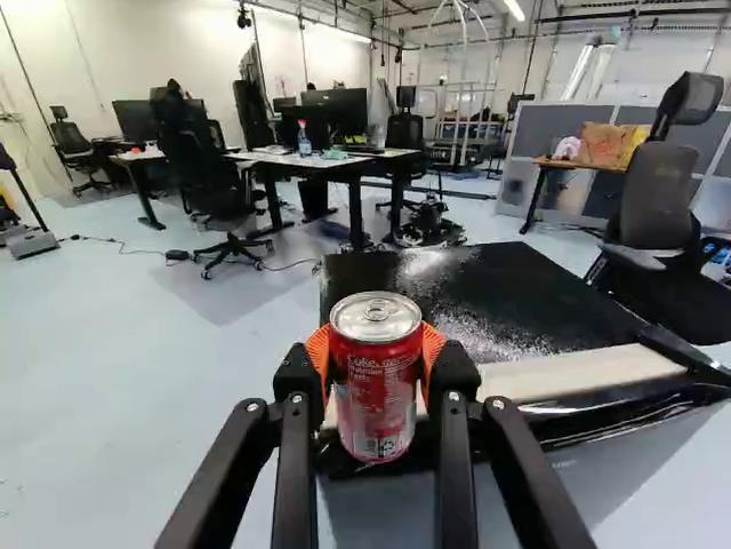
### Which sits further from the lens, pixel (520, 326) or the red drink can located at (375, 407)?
Pixel (520, 326) is deeper.

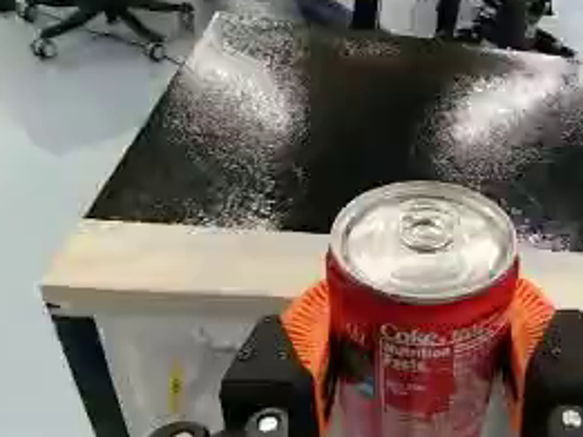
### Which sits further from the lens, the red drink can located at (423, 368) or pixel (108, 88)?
Pixel (108, 88) is deeper.

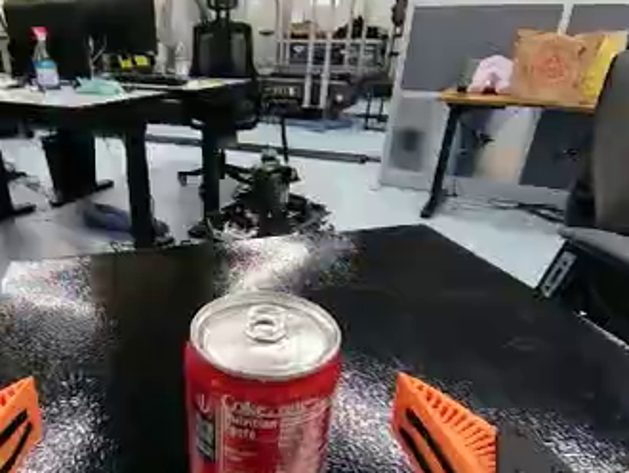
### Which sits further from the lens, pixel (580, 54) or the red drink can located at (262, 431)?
Pixel (580, 54) is deeper.

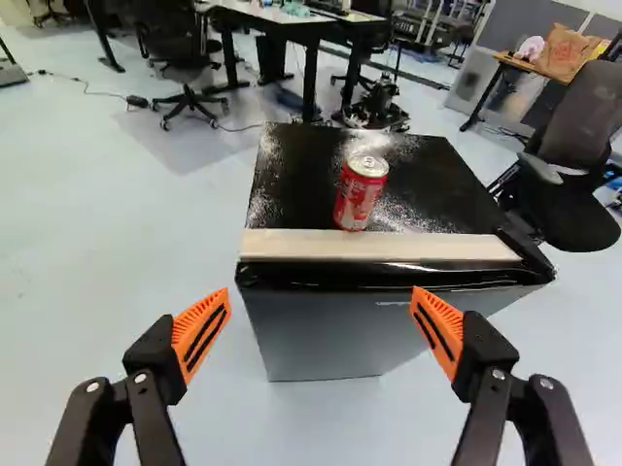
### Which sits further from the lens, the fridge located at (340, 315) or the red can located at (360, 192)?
The fridge is deeper.

